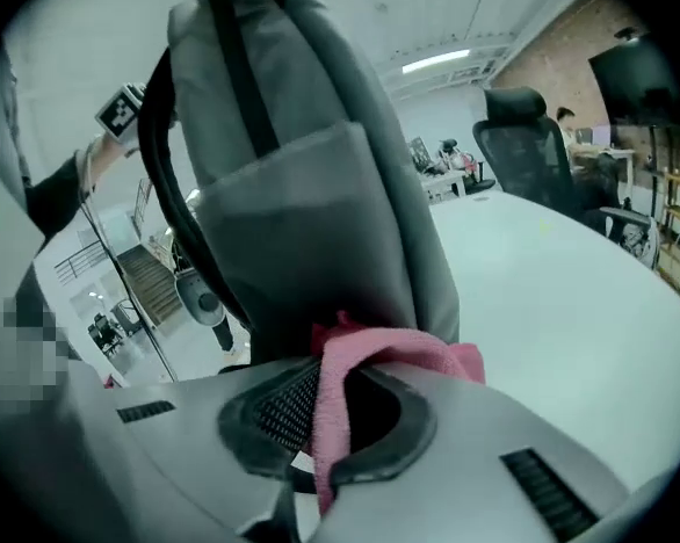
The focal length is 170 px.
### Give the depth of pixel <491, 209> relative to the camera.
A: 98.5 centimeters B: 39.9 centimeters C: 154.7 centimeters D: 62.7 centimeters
B

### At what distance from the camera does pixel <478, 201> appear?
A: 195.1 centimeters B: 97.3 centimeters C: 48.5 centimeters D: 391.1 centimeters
C

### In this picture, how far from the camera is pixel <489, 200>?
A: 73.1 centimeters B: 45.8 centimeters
B

